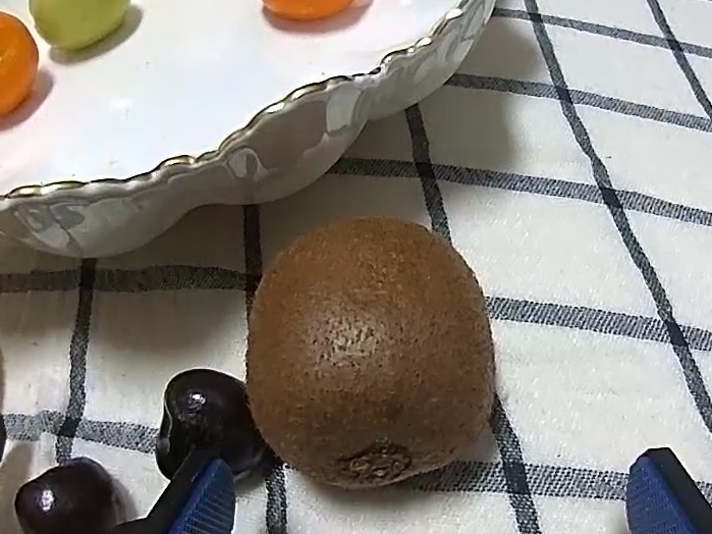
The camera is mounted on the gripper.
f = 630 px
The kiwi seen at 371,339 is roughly 2.0 inches across.
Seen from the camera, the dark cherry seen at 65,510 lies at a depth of 4.8 inches.
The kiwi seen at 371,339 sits 4.8 inches from the camera.
